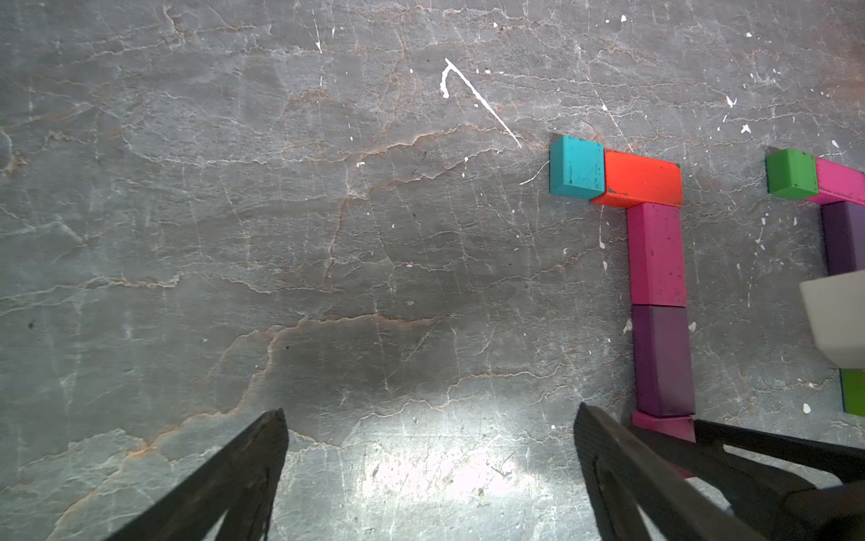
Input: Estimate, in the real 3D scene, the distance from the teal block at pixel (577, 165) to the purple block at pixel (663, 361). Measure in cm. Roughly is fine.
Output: 12cm
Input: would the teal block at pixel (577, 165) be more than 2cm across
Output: yes
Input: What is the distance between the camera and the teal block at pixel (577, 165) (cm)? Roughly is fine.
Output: 18cm
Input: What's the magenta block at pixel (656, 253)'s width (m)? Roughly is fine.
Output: 0.03m
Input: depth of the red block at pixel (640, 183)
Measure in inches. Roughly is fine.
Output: 8in
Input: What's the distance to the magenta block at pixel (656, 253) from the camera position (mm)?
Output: 189mm
